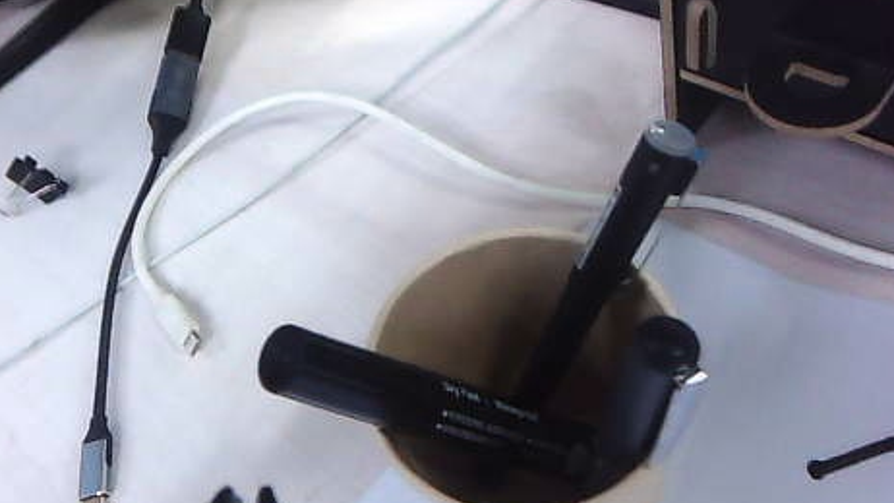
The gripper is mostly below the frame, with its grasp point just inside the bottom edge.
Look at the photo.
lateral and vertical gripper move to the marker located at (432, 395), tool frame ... Right by 30 millimetres, down by 72 millimetres.
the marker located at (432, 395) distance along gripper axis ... 84 millimetres.
